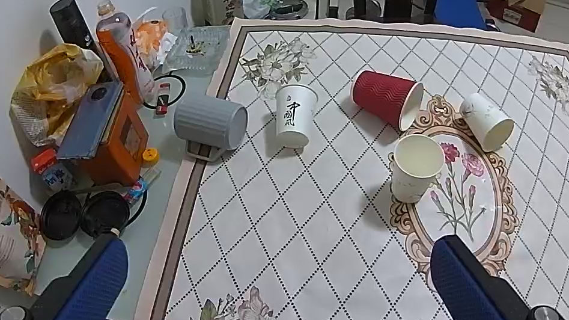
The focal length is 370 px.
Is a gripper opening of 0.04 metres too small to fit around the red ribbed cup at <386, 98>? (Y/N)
Y
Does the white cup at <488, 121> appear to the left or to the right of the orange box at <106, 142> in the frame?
right
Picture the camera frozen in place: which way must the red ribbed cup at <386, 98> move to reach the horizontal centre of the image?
left
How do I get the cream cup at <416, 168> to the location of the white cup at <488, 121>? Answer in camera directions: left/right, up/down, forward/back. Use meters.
right 0.164 / up 0.065 / forward 0.067
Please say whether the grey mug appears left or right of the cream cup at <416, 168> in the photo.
left
